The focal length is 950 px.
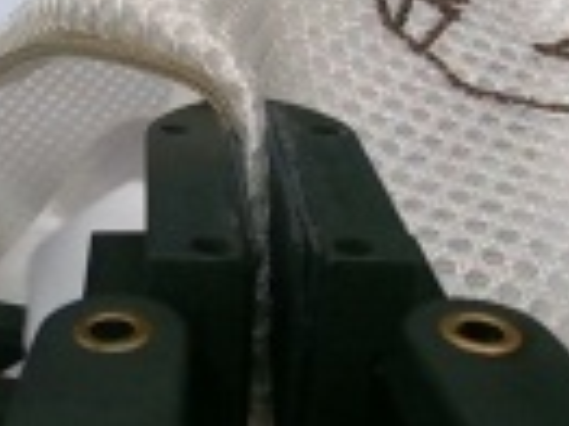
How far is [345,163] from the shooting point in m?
0.096

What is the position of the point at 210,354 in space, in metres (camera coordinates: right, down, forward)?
(-0.006, 0.012, 0.081)

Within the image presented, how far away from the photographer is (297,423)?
8.6cm

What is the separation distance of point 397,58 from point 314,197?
0.098m

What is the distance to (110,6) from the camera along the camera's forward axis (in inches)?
5.83

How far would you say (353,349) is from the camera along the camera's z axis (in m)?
0.081

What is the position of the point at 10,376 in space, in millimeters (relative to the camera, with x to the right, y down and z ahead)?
(-46, 27, 155)

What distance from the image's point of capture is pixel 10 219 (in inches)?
8.14

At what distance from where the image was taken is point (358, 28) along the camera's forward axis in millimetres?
181

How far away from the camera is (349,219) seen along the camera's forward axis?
85 mm

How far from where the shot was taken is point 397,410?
74mm

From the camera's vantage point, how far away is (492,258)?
160 millimetres

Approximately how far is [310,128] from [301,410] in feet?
0.110

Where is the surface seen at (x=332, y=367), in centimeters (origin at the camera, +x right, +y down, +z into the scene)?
(0.4, 1.3, 8.1)

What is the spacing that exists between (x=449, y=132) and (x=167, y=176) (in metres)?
0.091
